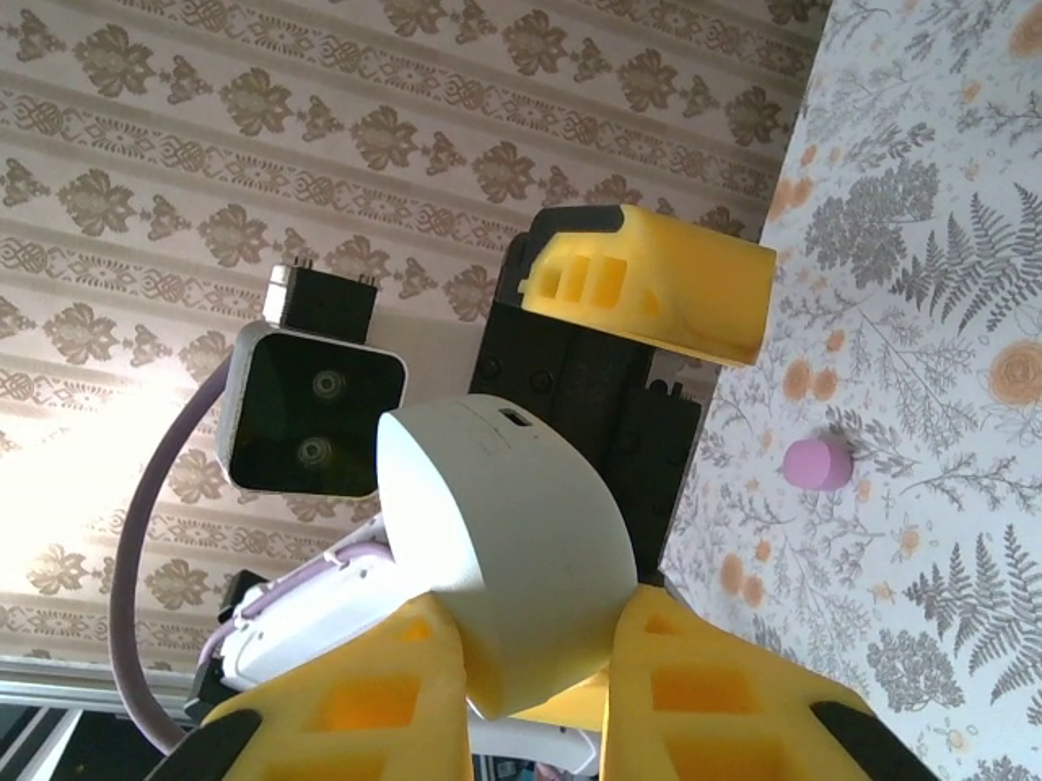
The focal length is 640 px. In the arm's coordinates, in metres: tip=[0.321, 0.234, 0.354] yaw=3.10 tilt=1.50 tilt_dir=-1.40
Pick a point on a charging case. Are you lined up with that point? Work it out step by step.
Charging case: at (505, 524)
Spot straight below the gripper: (533, 632)
Gap right in the image ≈ 0.017 m (measured in the arm's xy plane; from this camera angle, the point appears left of the landing spot)
Gap up in the image ≈ 0.005 m
Image right, in the arm's axes = (cos(yaw), sin(yaw)) = (cos(3.10), sin(3.10)) = (-0.999, 0.042)
Image up, in the arm's axes = (-sin(yaw), cos(yaw)) = (-0.042, -0.999)
Move = gap right × image right + gap up × image up = 0.017 × (-0.999, 0.042) + 0.005 × (-0.042, -0.999) = (-0.017, -0.004) m
Target = tip + move = (0.321, 0.234) + (-0.017, -0.004) = (0.304, 0.230) m
Length of the move = √((-0.017)² + (-0.004)²) = 0.017 m
Lined up (within 0.02 m)? 0.017 < 0.02, so yes
